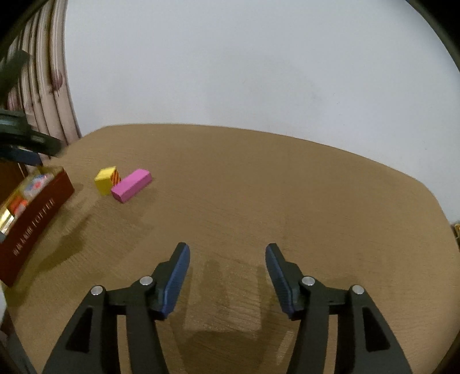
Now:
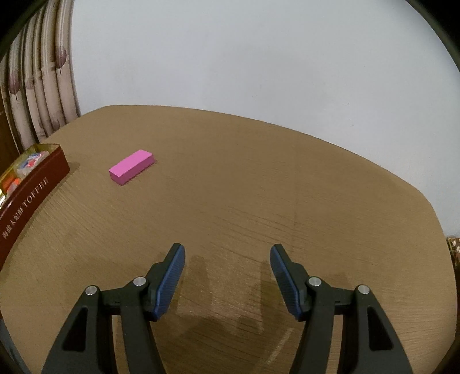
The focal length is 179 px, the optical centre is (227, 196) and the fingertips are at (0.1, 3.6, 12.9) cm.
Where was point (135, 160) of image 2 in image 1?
[134, 179]
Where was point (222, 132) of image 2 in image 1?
[217, 144]
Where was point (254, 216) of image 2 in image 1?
[250, 221]
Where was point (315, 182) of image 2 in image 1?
[309, 184]
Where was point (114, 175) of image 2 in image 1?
[115, 194]
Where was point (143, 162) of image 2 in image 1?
[142, 180]
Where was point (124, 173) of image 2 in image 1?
[125, 192]
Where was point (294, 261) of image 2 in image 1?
[289, 261]
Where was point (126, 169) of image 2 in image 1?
[127, 188]
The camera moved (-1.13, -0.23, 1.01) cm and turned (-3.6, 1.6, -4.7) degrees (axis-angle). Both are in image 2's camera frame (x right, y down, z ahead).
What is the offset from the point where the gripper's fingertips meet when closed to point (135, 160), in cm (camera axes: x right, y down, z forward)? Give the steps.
Match in image 1: (134, 179)
Lens distortion: too large to triangulate
Depth ≈ 21.2 cm
Right of the camera ≈ -12.4 cm
Down from the camera ≈ -4.8 cm
Offset = (right, down, depth) − fingertips = (-12.4, -4.8, 21.2) − (0.1, 3.6, 12.9) = (-12.5, -8.4, 8.3) cm
Between the fingers? no
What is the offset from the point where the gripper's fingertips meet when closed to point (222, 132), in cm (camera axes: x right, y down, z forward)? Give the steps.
Match in image 1: (217, 144)
Lens distortion: small
With the camera's turn undone = (217, 144) rotated by (3.6, -1.6, 4.7) degrees = (217, 131)
Shift in x = 217 − 222 = -5 px, too small to triangulate
Depth ≈ 32.3 cm
Right of the camera ≈ -0.9 cm
Down from the camera ≈ -12.3 cm
Offset = (right, down, depth) − fingertips = (-0.9, -12.3, 32.3) − (0.1, 3.6, 12.9) = (-1.0, -15.9, 19.4) cm
Between the fingers? no
